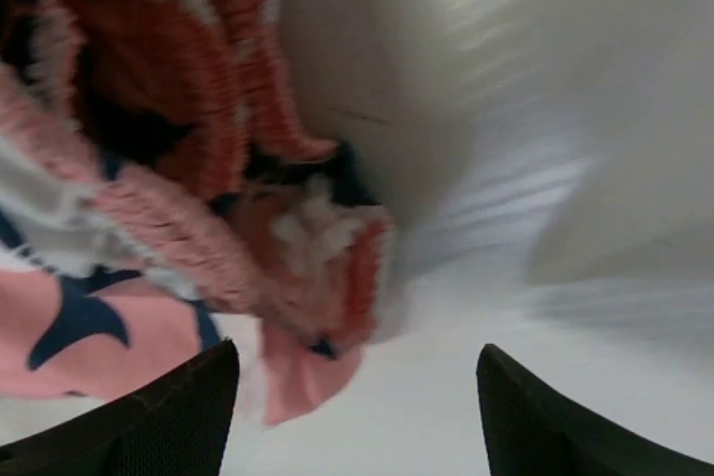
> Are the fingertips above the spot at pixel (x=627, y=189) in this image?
no
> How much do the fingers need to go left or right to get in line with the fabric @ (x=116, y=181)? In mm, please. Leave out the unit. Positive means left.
+40
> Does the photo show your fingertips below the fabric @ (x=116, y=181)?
yes
